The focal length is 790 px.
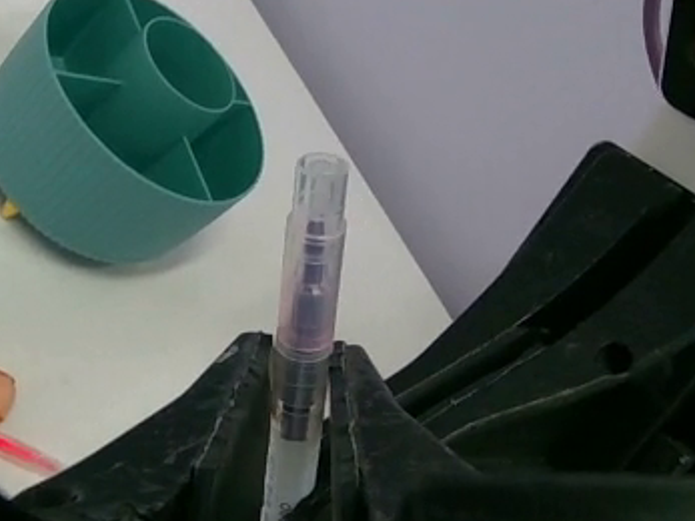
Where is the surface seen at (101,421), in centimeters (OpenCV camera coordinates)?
(-13.1, 8.6, 41.4)

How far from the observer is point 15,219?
435 millimetres

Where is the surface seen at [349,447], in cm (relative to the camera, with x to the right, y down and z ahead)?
(0.0, 2.2, 9.2)

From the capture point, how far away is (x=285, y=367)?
5.37 inches

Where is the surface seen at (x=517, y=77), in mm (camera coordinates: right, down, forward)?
(155, -167, 724)

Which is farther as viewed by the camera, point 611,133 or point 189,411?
point 611,133

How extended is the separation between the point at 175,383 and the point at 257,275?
5.14 inches

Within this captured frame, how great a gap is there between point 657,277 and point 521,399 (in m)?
0.044

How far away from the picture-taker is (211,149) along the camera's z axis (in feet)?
1.616

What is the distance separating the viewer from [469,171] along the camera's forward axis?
76.7 cm

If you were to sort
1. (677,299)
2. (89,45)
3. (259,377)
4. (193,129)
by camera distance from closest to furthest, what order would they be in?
(259,377) < (677,299) < (193,129) < (89,45)

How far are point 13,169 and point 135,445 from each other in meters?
0.357

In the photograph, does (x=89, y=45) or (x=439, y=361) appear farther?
(x=89, y=45)

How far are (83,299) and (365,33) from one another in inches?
17.62

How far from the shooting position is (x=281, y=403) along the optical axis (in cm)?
14.1

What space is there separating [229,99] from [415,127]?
369 mm

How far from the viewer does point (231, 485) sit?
9.4 cm

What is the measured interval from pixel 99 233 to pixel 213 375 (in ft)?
1.064

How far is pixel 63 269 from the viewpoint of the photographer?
44.4 centimetres

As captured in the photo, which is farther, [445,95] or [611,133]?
[445,95]

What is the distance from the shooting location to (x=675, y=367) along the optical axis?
17.8 cm

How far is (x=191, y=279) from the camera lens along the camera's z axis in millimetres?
519

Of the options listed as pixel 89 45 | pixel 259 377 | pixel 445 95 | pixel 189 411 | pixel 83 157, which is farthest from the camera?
pixel 445 95
